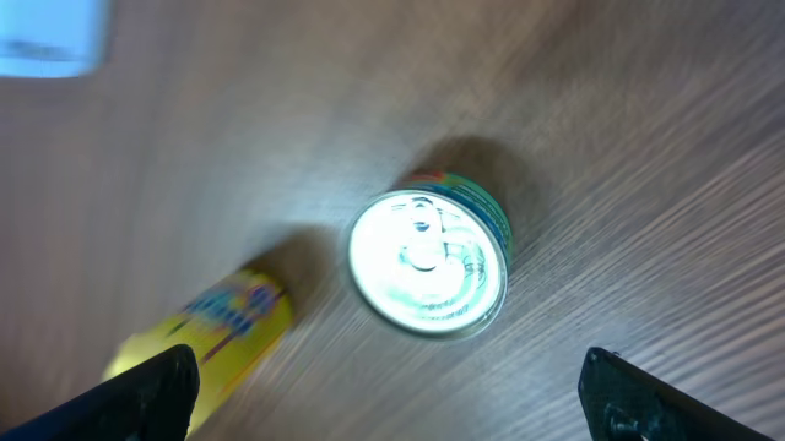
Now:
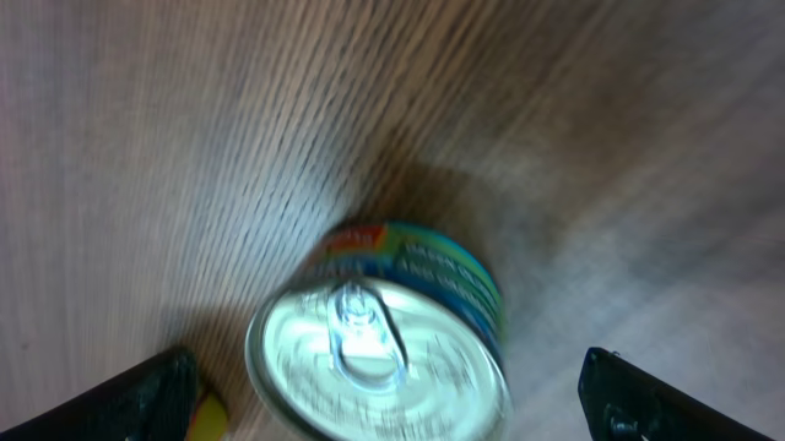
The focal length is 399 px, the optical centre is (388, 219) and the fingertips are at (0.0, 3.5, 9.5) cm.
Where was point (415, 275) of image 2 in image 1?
[462, 197]
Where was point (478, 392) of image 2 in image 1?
[489, 284]
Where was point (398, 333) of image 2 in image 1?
[445, 234]
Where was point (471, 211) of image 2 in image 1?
[501, 172]
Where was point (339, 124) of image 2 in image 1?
[427, 106]
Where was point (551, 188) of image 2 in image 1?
[554, 163]
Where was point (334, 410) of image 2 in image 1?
[390, 289]
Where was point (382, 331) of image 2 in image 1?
[436, 231]
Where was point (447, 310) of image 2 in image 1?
[478, 219]
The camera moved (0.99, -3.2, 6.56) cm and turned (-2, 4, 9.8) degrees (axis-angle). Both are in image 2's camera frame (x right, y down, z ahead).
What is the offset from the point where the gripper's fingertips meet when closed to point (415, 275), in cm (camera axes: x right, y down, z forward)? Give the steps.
In image 1: (462, 197)
Lens distortion: small
Corrected for the turn = (462, 197) rotated by (2, -4, -9.8) degrees = (428, 174)
Disparity in y = 174 - 275 = -101 px
Pixels from centre = 174 - 219 = -45 px
Depth = (focal length * move down - pixels from centre * move ahead) / disparity = (399 * (-3.2) - (-45) * 6.56) / (-101) = (-1276.8 - (-295.2)) / (-101) = -981.6 / (-101) = 9.7 cm
Right of the camera = (x - centre x) * depth / focal length = (415 - 388) * 9.7 / 399 = 0.7 cm
Down from the camera = (y - centre y) * depth / focal length = (275 - 219) * 9.7 / 399 = 1.4 cm
From the fingertips = (right, down, depth) - fingertips = (0.7, 1.4, 9.7) - (0.0, 3.5, 9.5) = (0.7, -2.1, 0.2) cm
If I closed now, would that point be between the fingertips? no
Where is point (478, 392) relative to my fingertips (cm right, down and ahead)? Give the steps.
In image 1: (489, 284)
Lens distortion: small
Corrected for the turn = (489, 284) rotated by (2, -4, -9.8) degrees = (468, 254)
Disparity in y = 254 - 392 = -138 px
Pixels from centre = 254 - 219 = 35 px
Depth = (focal length * move down - pixels from centre * move ahead) / disparity = (399 * (-3.2) - 35 * 6.56) / (-138) = (-1276.8 - 229.6) / (-138) = -1506.4 / (-138) = 10.9 cm
Right of the camera = (x - centre x) * depth / focal length = (478 - 388) * 10.9 / 399 = 2.5 cm
Down from the camera = (y - centre y) * depth / focal length = (392 - 219) * 10.9 / 399 = 4.7 cm
From the fingertips = (right, down, depth) - fingertips = (2.5, 4.7, 10.9) - (0.0, 3.5, 9.5) = (2.5, 1.2, 1.4) cm
If I closed now, would that point be between the fingertips? maybe
